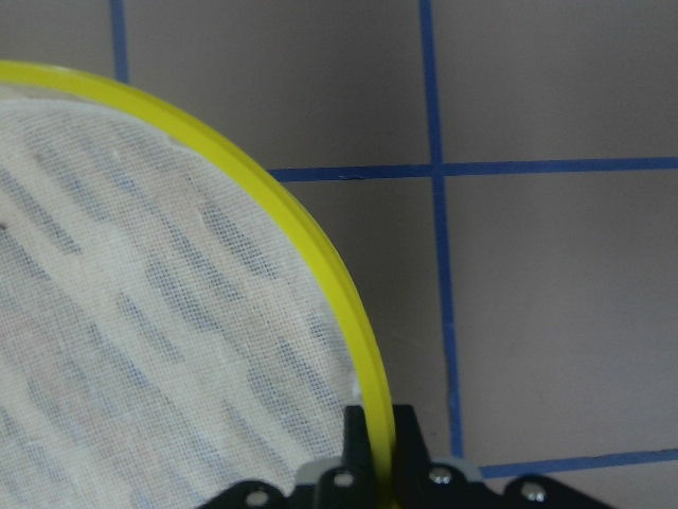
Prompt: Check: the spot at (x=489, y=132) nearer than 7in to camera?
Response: No.

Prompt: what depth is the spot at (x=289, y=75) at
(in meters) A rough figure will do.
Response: 0.38m.

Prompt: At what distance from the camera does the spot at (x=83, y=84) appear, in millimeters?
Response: 128mm.

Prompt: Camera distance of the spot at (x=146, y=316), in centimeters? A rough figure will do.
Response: 16cm.

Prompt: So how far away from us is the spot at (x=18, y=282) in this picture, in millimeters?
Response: 162mm.

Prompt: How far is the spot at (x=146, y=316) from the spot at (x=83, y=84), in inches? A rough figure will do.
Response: 3in.

